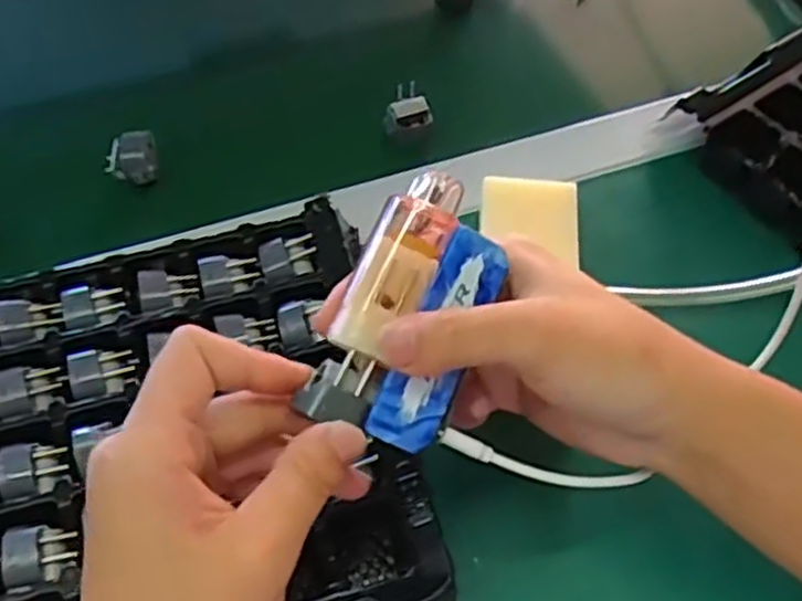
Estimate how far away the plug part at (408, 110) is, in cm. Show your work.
Edge pixels: (411, 80), (411, 129)
Actual span: about 3.1 cm
Apparent span = 129 - 80 = 49 px
Focal length: about 800 px
Depth = focal length * actual span / apparent span = 800 * 3.1 / 49 = 50.6 cm
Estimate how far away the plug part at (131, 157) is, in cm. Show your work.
Edge pixels: (136, 130), (136, 186)
Actual span: about 3.3 cm
Apparent span = 186 - 130 = 56 px
Depth = focal length * actual span / apparent span = 800 * 3.3 / 56 = 47.1 cm
